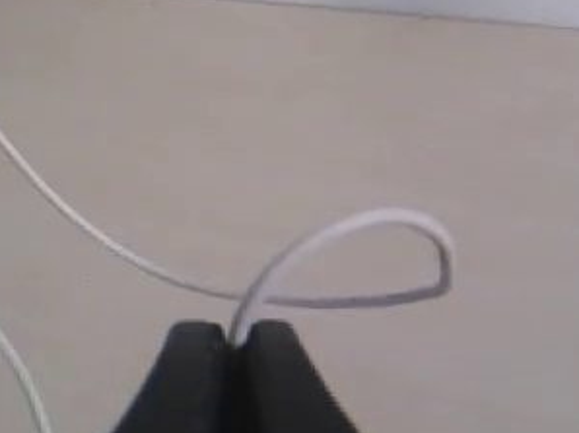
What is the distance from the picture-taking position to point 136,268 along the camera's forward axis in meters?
0.467

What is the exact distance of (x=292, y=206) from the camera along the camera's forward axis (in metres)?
0.486

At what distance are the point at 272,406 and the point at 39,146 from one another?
471 millimetres

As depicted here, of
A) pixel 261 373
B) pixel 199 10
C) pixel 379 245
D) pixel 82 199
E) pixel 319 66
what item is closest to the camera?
pixel 261 373

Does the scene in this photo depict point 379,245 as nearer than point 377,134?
Yes

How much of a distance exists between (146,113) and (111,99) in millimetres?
28

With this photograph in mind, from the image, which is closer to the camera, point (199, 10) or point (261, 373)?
point (261, 373)

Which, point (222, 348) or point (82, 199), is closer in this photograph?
point (222, 348)

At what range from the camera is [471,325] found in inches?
16.75

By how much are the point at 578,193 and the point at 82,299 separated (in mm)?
244

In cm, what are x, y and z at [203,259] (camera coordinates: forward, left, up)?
(46.7, 4.2, -2.1)

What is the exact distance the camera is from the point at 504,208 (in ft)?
1.552

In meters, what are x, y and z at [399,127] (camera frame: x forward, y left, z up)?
(0.523, -0.060, 0.049)

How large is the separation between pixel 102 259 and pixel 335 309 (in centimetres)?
12.1

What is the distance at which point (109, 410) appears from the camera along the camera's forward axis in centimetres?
41.0

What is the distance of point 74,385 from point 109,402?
20 mm

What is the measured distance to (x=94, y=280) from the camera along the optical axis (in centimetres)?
46.4

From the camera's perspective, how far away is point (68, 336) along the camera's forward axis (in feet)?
1.443

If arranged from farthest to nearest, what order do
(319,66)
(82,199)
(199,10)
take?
1. (199,10)
2. (319,66)
3. (82,199)

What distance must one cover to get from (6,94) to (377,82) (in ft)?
0.747

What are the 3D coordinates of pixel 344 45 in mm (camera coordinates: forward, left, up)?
(582, -34, 104)

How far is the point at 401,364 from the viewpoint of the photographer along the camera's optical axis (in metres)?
0.414

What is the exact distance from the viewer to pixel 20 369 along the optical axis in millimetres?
423
